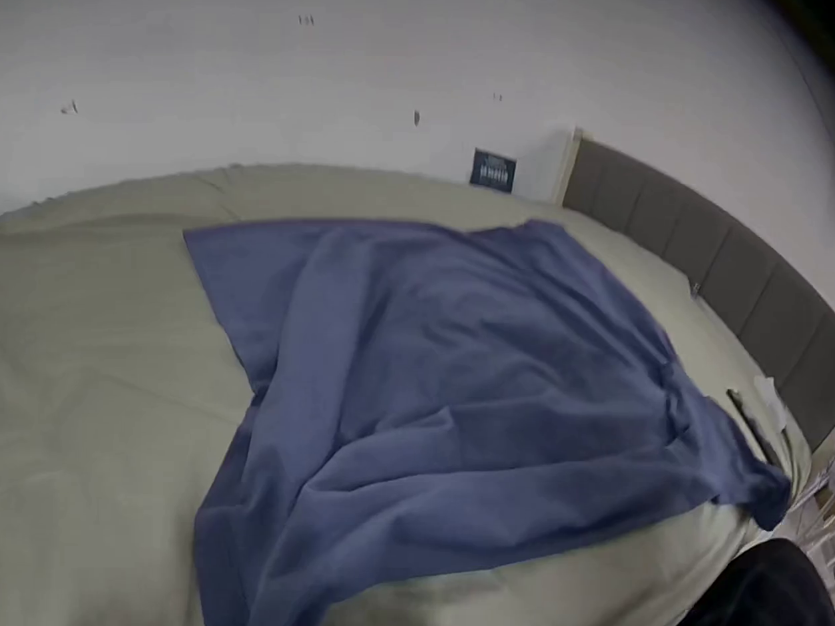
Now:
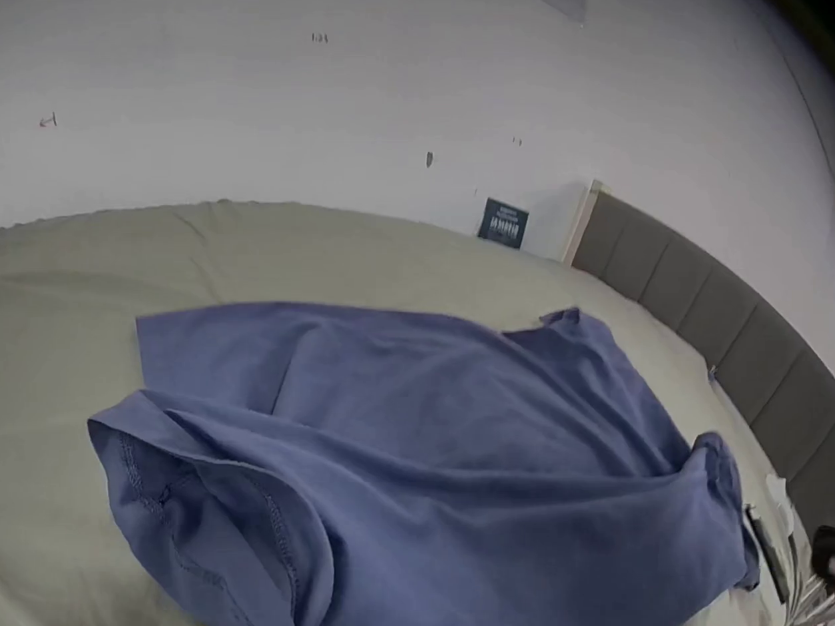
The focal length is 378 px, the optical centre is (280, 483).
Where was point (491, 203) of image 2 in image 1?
[478, 153]
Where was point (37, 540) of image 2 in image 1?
[127, 341]
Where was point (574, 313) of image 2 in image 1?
[535, 221]
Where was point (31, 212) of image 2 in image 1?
[58, 187]
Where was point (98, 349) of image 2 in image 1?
[156, 252]
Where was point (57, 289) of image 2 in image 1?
[110, 227]
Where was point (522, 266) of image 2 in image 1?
[506, 202]
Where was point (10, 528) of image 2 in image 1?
[105, 339]
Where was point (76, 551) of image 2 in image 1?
[157, 341]
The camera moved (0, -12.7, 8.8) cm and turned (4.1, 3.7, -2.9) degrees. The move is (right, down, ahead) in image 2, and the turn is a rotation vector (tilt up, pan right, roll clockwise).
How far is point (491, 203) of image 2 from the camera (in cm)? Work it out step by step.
Same point in image 1: (478, 153)
Lens distortion: too large to triangulate
Depth by eye ≈ 81.7 cm
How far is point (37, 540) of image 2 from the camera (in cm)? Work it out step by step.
Same point in image 1: (127, 341)
Lens distortion: too large to triangulate
Depth by eye ≈ 17.3 cm
